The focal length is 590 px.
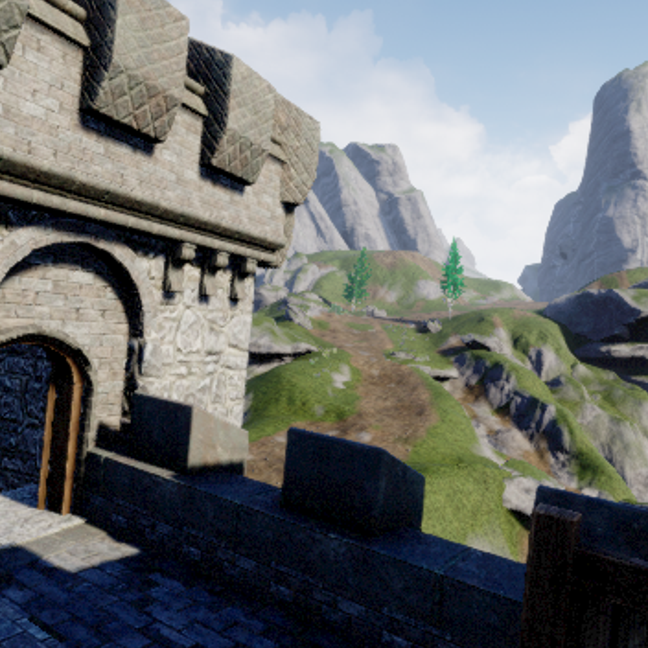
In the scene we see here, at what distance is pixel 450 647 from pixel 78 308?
6.72 metres

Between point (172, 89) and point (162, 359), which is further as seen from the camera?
point (162, 359)

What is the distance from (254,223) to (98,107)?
4.40 m

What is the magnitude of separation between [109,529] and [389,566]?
4.66 metres

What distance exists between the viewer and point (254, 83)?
33.3 ft

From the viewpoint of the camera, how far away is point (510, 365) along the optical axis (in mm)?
58490

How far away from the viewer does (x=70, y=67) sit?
24.1 feet

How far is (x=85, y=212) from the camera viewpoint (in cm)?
786

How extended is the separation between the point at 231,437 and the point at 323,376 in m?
43.6

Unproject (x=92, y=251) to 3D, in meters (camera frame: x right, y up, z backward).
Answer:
(-3.49, 1.10, -8.88)

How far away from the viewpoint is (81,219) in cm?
813

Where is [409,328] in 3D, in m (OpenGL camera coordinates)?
(11.01, -0.54, -76.14)

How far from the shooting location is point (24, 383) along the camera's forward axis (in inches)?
514

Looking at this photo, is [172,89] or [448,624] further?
[172,89]

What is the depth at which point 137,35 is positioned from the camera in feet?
24.9

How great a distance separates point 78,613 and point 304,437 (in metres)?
3.06

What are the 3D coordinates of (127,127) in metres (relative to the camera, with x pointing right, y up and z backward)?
(-2.68, 2.68, -8.02)

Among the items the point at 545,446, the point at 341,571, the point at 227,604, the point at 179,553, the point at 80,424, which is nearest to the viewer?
the point at 341,571

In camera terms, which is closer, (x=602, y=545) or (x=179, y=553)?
(x=602, y=545)

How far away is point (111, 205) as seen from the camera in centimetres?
828

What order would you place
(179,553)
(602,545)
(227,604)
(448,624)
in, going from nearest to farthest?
(602,545) → (448,624) → (227,604) → (179,553)

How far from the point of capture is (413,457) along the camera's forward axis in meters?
39.1

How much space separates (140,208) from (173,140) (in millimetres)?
1296
